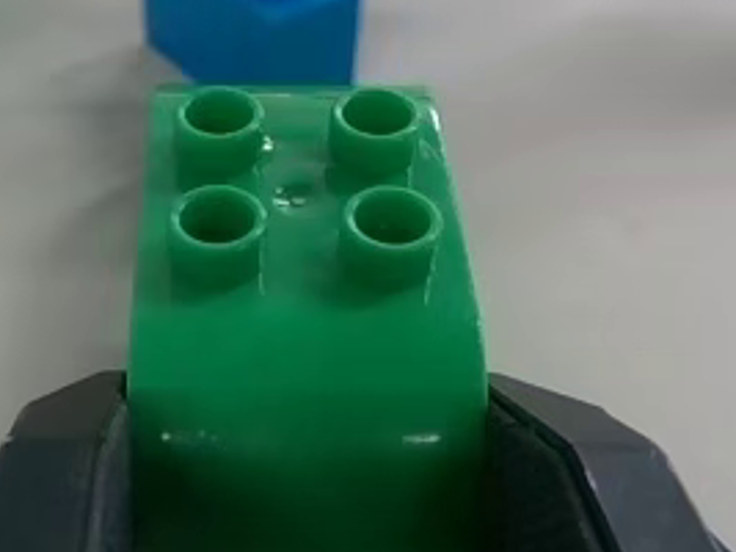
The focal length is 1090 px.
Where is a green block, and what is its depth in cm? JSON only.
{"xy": [304, 329], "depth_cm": 9.7}
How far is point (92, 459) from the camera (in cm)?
8.4
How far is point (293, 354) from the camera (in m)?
0.10
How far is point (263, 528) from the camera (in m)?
0.10
